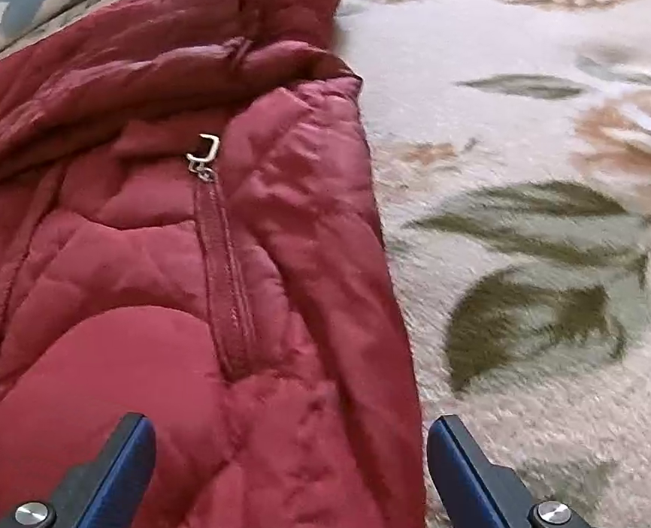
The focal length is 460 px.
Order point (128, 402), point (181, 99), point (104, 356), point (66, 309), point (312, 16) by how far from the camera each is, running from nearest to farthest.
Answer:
point (128, 402) < point (104, 356) < point (66, 309) < point (181, 99) < point (312, 16)

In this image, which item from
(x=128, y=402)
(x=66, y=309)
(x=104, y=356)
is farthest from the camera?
(x=66, y=309)

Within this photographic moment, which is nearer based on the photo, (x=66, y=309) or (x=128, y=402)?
(x=128, y=402)

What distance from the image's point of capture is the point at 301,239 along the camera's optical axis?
0.616 ft

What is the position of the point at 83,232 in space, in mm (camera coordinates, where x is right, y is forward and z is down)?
(-135, 236, -20)

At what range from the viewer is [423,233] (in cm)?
21.2

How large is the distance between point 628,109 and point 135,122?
0.314 metres

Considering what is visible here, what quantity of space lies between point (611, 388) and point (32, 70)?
0.477 meters

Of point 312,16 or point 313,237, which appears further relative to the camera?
point 312,16

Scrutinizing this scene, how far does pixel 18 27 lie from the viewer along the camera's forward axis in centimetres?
79.1

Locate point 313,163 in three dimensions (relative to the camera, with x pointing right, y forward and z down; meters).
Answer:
(-0.005, 0.206, -0.046)

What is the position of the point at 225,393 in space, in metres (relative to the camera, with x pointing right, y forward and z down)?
(-0.036, 0.158, 0.046)

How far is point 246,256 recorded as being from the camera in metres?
0.200

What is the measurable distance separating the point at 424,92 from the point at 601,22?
0.192 meters

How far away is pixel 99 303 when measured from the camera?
20.0 cm

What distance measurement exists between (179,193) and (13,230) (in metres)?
0.147

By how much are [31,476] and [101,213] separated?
15.7 centimetres

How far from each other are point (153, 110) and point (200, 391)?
0.690 ft

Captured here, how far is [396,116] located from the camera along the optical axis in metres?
0.279

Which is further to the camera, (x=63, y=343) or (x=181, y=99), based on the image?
(x=181, y=99)

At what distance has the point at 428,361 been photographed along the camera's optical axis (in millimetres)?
175

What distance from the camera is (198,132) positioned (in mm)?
277

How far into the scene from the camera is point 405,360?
14.8 cm
